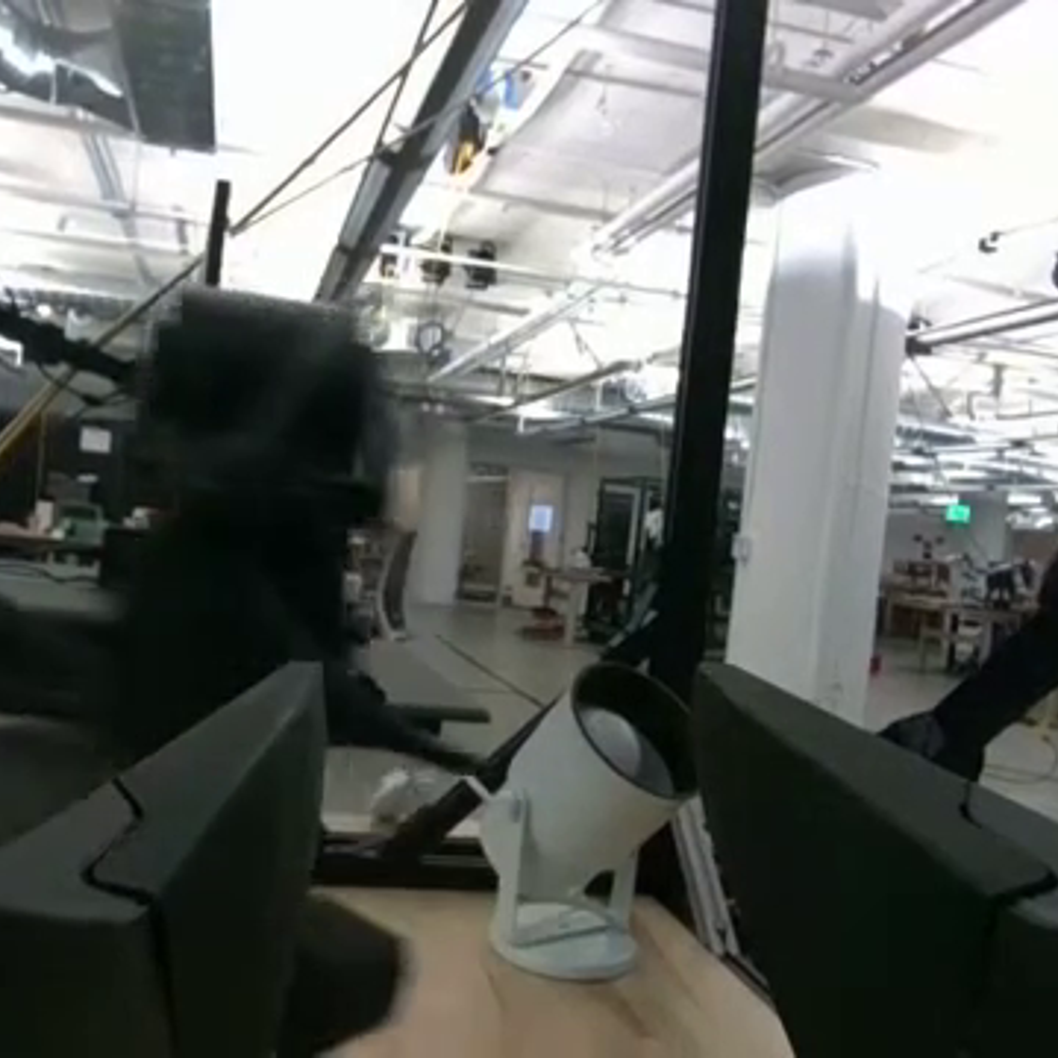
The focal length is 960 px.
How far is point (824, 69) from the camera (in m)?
3.121
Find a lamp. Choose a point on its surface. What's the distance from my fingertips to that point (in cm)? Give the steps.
Where the fingertips would meet: at (514, 704), depth ≈ 11.0 cm
Lamp: at (603, 777), depth ≈ 60.3 cm
Ahead = object depth - fingertip depth = 60.3 - 11.0 = 49.3 cm
Right of the fingertips ≈ 10.3 cm
Down from the fingertips ≈ 13.3 cm
Straight-line distance = √(ahead² + right² + down²) = √(49.3² + 10.3² + 13.3²) = 52.1 cm
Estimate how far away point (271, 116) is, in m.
3.854
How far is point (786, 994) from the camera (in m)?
0.083
